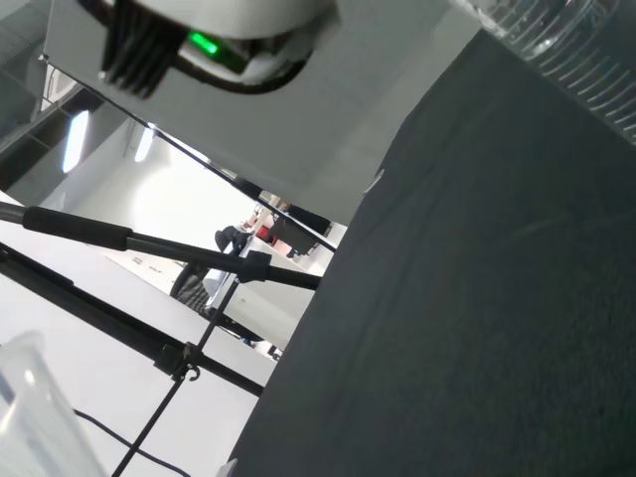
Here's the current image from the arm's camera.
Input: How far off is the point at [537, 228] from whoever took this picture?
Output: About 27.5 cm.
Input: Where along the depth axis is the point at [189, 348], counting from the camera?
Output: About 86.1 cm.
Input: Next: depth of the point at [62, 230] minus depth of the point at [558, 262].
Output: About 51.7 cm.
Input: depth of the point at [481, 52]
Output: About 67.2 cm.
